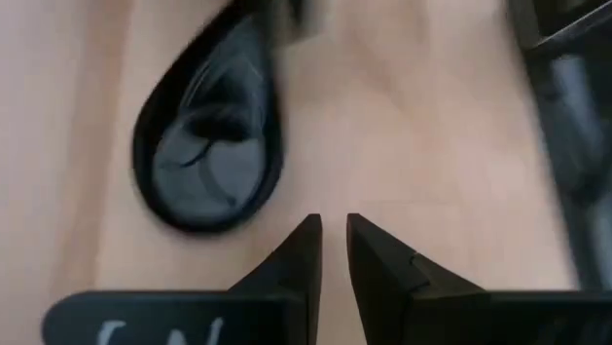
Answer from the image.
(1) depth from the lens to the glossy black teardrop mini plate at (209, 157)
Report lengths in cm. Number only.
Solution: 11.8
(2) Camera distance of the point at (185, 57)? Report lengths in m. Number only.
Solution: 0.127
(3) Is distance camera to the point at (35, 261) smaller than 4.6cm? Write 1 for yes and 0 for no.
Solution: 0
